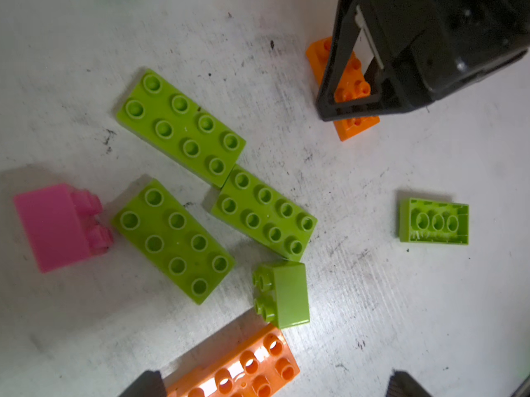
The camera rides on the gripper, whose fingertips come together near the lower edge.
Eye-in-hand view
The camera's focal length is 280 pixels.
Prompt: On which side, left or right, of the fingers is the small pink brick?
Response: The small pink brick? left.

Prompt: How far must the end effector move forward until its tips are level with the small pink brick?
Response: 4.0 centimeters ahead.

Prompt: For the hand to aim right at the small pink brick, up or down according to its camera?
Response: I'd say up.

